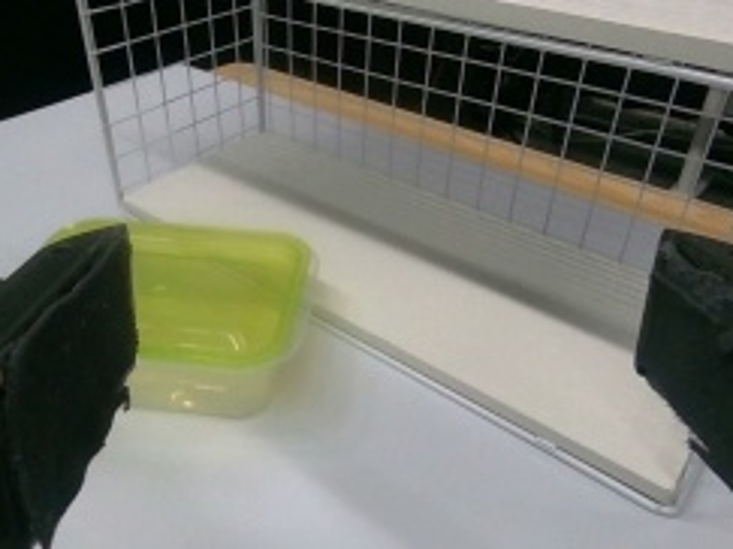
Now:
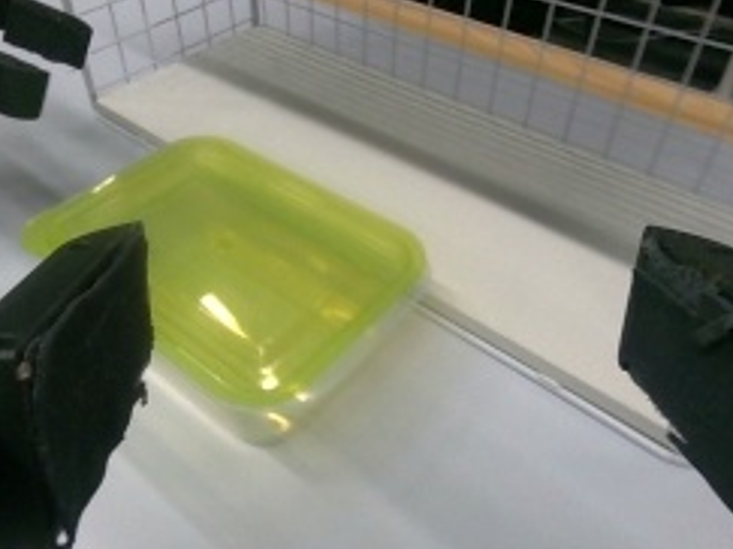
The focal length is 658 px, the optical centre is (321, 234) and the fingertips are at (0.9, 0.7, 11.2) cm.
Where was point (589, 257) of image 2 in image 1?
[578, 337]
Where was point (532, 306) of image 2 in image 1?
[528, 378]
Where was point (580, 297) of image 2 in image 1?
[572, 371]
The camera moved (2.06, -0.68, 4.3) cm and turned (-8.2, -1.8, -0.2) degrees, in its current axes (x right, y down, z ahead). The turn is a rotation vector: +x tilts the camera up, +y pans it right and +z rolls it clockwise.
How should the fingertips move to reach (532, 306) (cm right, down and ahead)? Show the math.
Match in image 1: (528, 378)
Lens distortion: small
Corrected for the turn = (528, 378) rotated by (8.2, 1.8, 0.2) degrees = (546, 283)
Shift in y = 283 - 306 = -23 px
Pixels from centre = 283 - 234 = 49 px
Depth = (focal length * move down - pixels from centre * move ahead) / shift = (658 * (-0.68) - 49 * 4.3) / (-23) = (-447.44 - 210.7) / (-23) = -658.14 / (-23) = 28.6 cm
Right of the camera = (x - centre x) * depth / focal length = (532 - 321) * 28.6 / 658 = 9.2 cm
Down from the camera = (y - centre y) * depth / focal length = (306 - 234) * 28.6 / 658 = 3.1 cm
From the fingertips = (right, down, depth) - fingertips = (9.2, 3.1, 28.6) - (0.9, 0.7, 11.2) = (8.3, 2.4, 17.4) cm
Between the fingers? no
